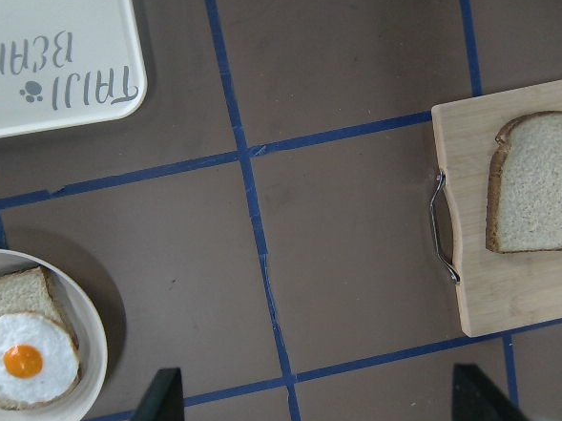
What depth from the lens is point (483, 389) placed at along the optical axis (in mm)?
125

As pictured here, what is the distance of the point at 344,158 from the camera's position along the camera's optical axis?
0.437m

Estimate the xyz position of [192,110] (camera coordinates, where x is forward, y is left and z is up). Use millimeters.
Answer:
(423, 84, 95)

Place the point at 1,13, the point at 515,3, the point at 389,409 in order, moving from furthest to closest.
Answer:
the point at 389,409 > the point at 515,3 > the point at 1,13

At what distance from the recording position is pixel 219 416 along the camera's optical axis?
1.522ft

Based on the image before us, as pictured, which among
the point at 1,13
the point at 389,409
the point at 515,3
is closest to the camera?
the point at 1,13

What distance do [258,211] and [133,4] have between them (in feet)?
0.726

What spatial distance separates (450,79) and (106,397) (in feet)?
1.544

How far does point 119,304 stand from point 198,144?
17.7cm

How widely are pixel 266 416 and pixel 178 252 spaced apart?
19.8cm

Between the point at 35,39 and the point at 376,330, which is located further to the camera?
the point at 376,330

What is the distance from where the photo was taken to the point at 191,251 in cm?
44.0

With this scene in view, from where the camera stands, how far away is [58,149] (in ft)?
1.378

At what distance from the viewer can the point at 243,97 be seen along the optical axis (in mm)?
424

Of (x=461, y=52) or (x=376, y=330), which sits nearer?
(x=461, y=52)

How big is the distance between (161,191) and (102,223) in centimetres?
6.6

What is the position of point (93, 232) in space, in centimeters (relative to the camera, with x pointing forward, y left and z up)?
(43.2, 18.2, -2.1)

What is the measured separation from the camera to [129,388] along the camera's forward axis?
1.488 feet

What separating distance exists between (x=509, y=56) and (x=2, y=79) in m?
0.480

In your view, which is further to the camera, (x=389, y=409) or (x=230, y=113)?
(x=389, y=409)

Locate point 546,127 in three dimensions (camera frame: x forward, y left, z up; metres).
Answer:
(0.416, -0.249, 0.078)

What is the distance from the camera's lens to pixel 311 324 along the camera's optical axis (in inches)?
18.00

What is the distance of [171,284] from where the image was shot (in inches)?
17.43
